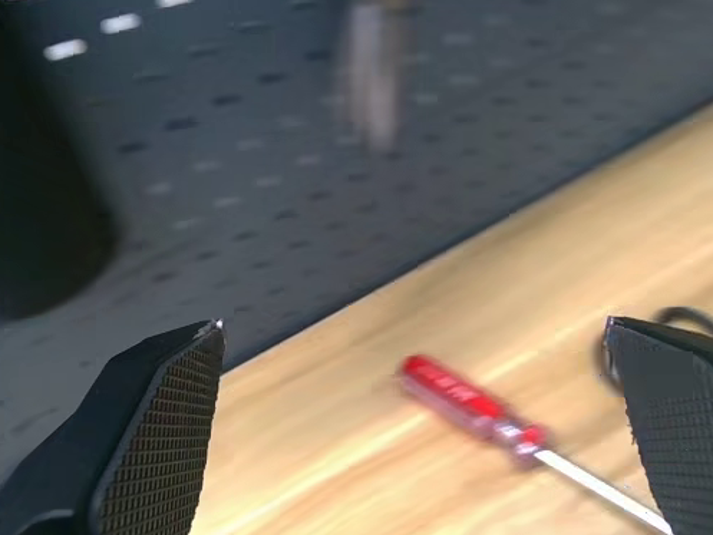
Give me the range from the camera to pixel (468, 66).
Somewhere near 29 cm.
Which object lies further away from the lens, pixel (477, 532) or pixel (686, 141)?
That would be pixel (686, 141).
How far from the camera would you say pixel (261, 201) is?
Roughly 29 cm.
